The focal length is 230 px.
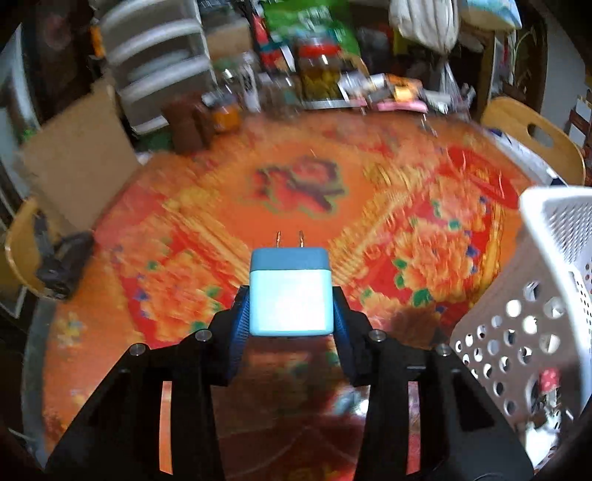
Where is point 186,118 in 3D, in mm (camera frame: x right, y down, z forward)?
(-186, -207, 344)

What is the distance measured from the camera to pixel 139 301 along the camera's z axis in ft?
0.64

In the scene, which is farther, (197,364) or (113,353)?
(113,353)

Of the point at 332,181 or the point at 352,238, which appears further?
the point at 332,181

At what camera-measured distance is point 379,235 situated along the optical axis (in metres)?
0.21

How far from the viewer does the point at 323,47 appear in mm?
370

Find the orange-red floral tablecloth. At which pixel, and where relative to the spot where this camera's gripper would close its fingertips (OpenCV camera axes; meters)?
[222, 207], offset (-0.082, -0.067, 0.141)

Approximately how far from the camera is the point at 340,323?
8.6 cm

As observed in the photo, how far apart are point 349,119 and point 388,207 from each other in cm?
27.0

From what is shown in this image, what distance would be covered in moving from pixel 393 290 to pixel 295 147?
26.9 centimetres

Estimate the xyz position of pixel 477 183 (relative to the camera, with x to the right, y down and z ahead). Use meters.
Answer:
(0.274, -0.073, 0.243)

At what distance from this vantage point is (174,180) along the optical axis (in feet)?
1.11

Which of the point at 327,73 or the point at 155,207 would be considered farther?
the point at 327,73

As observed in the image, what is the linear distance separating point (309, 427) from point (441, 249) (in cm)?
19.4

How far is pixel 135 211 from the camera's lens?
0.30 metres

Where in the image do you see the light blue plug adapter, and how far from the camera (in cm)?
(291, 296), 9.9 cm

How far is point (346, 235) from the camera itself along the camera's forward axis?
218 millimetres

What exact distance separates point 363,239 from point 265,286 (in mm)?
138

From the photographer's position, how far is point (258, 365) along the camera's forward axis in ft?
0.49
